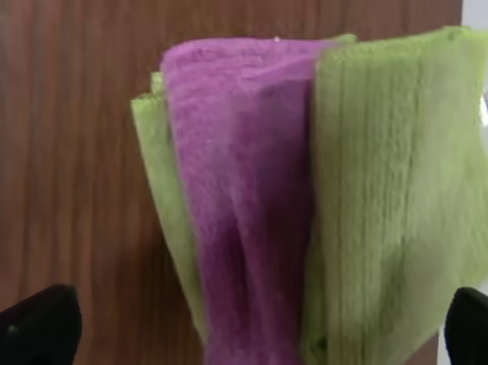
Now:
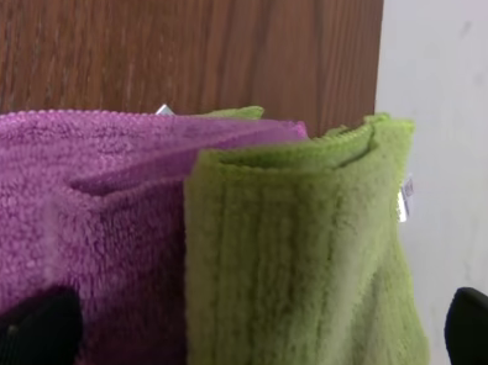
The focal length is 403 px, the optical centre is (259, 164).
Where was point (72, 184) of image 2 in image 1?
[229, 86]
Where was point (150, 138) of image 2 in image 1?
[275, 56]
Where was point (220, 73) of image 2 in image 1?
[317, 10]
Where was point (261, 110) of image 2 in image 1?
[354, 37]
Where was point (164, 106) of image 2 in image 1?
[276, 40]
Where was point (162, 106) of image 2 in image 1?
[274, 40]
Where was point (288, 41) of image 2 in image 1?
out of view
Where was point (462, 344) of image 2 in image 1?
on the gripper
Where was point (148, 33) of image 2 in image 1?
out of view
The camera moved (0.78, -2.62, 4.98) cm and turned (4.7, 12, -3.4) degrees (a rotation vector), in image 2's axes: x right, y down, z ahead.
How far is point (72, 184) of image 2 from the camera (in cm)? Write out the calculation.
Same point in image 1: (229, 86)
Lens distortion: small
Corrected for the turn = (229, 86) rotated by (-4.7, -12, 3.4) degrees = (146, 113)
Shift in x = 146 - 72 = 74 px
Pixels from centre = 146 - 259 = -113 px
Depth = (focal length · move right - pixels from centre · move ahead) / shift = (403 · 0.78 - (-113) · 4.98) / 74 = (314.34 - (-562.74)) / 74 = 877.08 / 74 = 11.9 cm
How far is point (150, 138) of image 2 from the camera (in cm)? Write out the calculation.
Same point in image 1: (275, 56)
Lens distortion: small
Corrected for the turn = (275, 56) rotated by (-4.7, -12, 3.4) degrees = (196, 88)
Shift in y = 88 - 138 = -50 px
Pixels from centre = 88 - 164 = -76 px
Depth = (focal length · move down - pixels from centre · move ahead) / shift = (403 · (-2.62) - (-76) · 4.98) / (-50) = (-1055.86 - (-378.48)) / (-50) = -677.38 / (-50) = 13.5 cm
